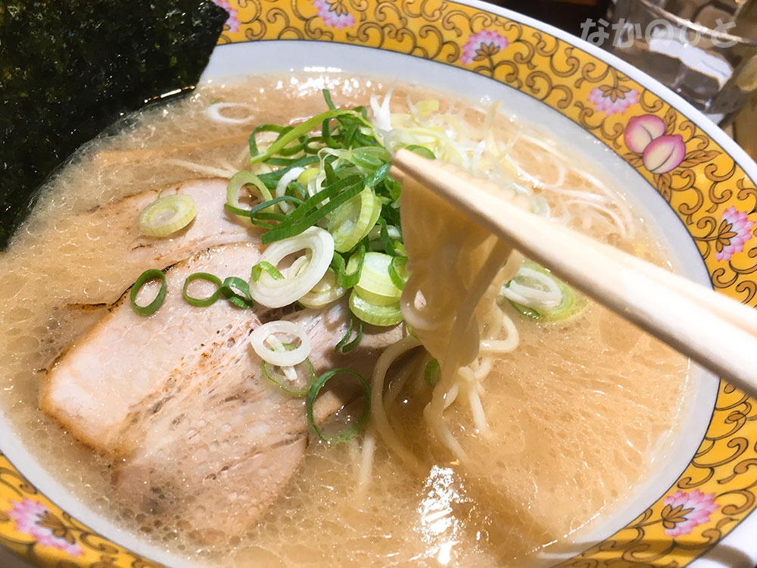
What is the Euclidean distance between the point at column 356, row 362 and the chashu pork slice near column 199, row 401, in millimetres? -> 39 millimetres.
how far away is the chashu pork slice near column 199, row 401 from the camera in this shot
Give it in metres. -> 0.173 metres.
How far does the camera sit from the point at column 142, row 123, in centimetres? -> 24.8 centimetres.
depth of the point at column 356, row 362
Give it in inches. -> 7.3 inches.
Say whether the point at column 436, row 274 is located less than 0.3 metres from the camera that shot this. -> Yes.
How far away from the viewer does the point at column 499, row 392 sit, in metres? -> 0.193 metres.
